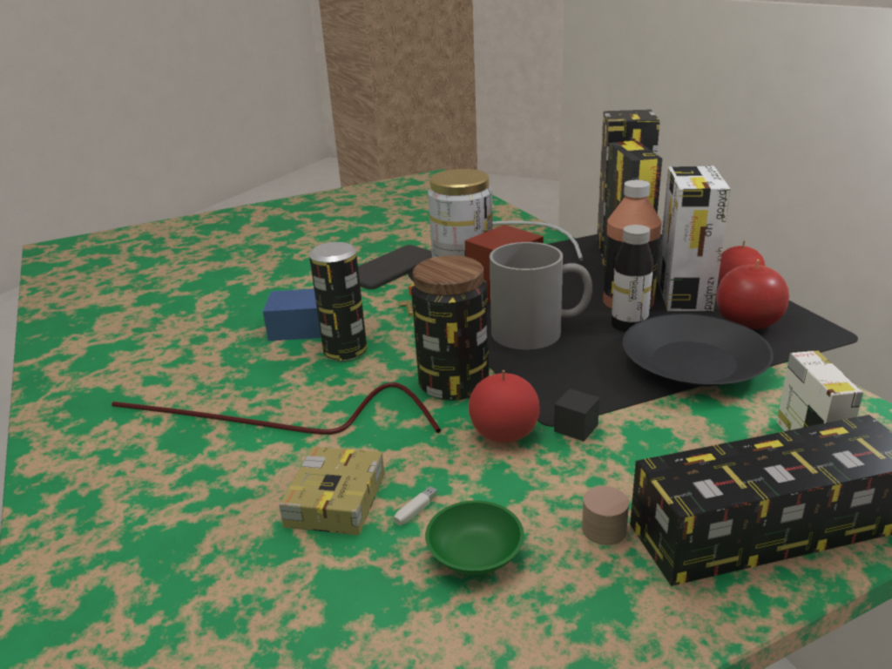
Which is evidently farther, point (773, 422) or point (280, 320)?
point (280, 320)

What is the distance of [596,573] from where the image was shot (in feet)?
1.87

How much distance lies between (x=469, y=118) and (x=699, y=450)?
2503 millimetres

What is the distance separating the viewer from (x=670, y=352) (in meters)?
0.85

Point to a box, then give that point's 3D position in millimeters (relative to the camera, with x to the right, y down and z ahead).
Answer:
(333, 490), at (-96, 133, 630)

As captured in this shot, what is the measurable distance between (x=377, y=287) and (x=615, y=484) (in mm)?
511

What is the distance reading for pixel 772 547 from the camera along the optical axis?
0.56 m

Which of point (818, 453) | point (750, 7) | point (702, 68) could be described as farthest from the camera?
point (702, 68)

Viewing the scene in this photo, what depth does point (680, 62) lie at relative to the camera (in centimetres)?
130.8

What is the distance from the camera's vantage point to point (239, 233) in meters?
1.29

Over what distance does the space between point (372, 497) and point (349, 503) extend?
0.127 feet

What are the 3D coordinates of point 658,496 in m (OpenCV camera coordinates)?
(0.158, 0.121, 0.550)

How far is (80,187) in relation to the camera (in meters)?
3.46

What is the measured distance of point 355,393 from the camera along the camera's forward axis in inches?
32.07

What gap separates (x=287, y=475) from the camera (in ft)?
2.28

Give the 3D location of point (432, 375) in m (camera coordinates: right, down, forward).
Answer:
(-0.014, 0.044, 0.778)

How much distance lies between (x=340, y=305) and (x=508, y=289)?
19.3cm

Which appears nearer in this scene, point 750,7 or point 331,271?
point 331,271
